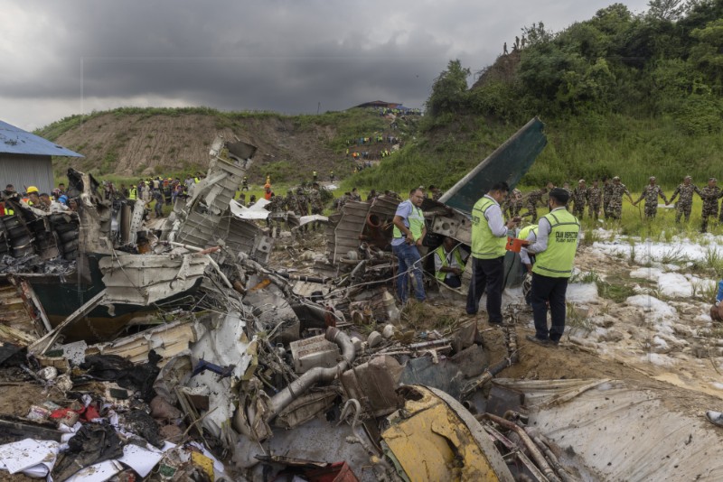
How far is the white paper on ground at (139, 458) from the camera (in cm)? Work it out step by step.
Edge pixels: (124, 445), (154, 467)
Physical size ≈ 25.4 cm
Size in the image = √((154 − 124)² + (467 − 445)²) = 37 px
Focal length ≈ 450 px
Depth = focal length × physical size / size in the image = 450 × 25.4 / 37 = 308.9 cm
